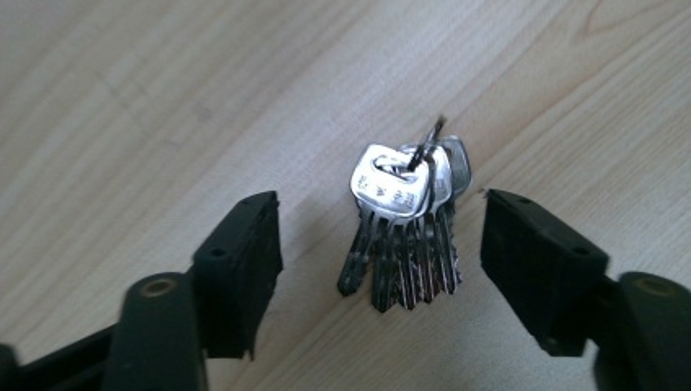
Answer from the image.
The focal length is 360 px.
Please tell me the depth of the light wooden table at (163, 98) as seen from the camera.
[A] 28.2 cm
[B] 12.8 cm
Answer:
[B] 12.8 cm
please estimate depth for point (370, 72)
[A] 2.6 cm
[B] 12.2 cm
[C] 5.7 cm
[D] 1.2 cm
Answer:
[B] 12.2 cm
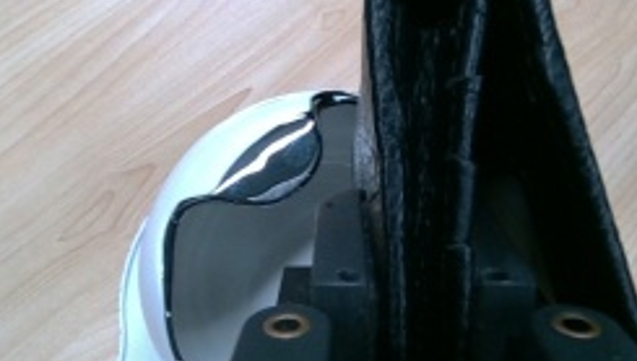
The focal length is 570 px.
Please tell me the depth of the bowl at (146, 284) as seen from the camera.
[A] 19.0 cm
[B] 9.6 cm
[C] 13.5 cm
Answer:
[A] 19.0 cm
please estimate depth for point (347, 97)
[A] 33.5 cm
[B] 20.8 cm
Answer:
[B] 20.8 cm
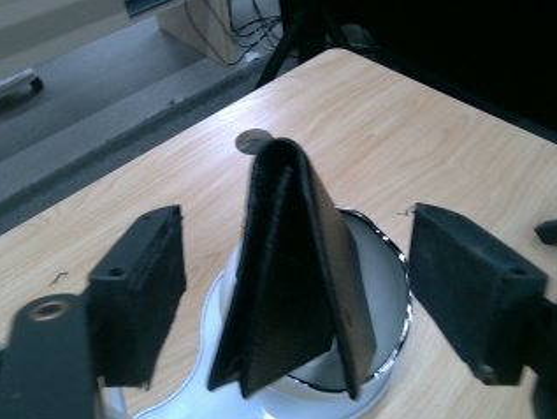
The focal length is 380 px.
Please tell me the depth of the white dish-like holder at (394, 293) as seen from the camera.
[A] 28.2 cm
[B] 12.0 cm
[C] 18.4 cm
Answer:
[A] 28.2 cm
please estimate depth for point (452, 398)
[A] 15.1 cm
[B] 7.7 cm
[C] 3.9 cm
[D] 29.6 cm
Answer:
[D] 29.6 cm
